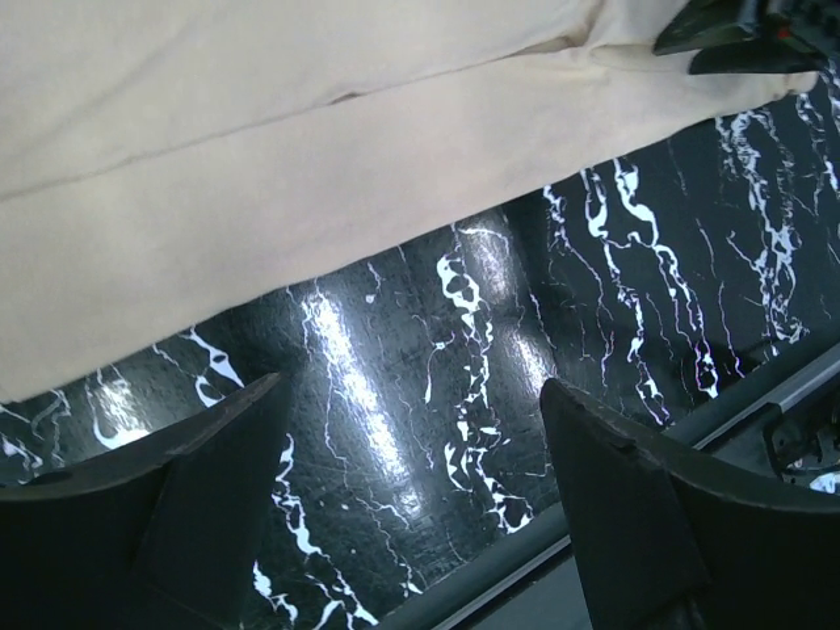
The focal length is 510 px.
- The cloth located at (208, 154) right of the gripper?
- No
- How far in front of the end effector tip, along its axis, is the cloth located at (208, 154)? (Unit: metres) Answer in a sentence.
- The forward distance from the fingertips along the tool axis to the cloth located at (208, 154) is 0.176 metres.
